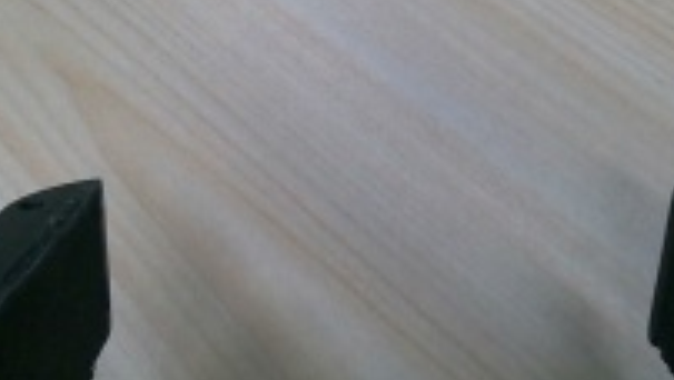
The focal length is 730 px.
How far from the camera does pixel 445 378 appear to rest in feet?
0.383

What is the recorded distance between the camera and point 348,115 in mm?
133

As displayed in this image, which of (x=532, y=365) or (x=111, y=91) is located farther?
(x=111, y=91)

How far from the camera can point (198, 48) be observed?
0.459ft

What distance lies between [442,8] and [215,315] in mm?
71

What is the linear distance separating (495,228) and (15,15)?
0.104 meters

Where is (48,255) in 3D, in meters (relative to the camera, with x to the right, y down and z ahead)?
(-0.030, 0.007, 0.075)

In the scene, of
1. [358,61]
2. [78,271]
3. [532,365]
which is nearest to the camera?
[78,271]

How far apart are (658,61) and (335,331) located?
7.5 cm

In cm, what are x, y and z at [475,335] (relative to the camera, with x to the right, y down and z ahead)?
(2.2, 2.3, 11.9)

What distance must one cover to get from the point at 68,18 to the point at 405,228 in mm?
80

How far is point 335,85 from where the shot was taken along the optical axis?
5.33 inches

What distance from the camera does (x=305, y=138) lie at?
0.132m

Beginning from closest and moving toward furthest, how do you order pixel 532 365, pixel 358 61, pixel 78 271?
pixel 78 271 < pixel 532 365 < pixel 358 61

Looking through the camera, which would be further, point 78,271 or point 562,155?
point 562,155

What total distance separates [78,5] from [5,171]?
3.8 cm

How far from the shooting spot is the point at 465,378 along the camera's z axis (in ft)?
0.383

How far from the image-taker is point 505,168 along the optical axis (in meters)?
0.128

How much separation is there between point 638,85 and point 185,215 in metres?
0.084

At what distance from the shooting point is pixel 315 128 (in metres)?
0.133

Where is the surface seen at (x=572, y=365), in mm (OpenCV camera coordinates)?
(37, 27, 116)

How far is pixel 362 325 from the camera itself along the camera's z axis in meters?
0.120
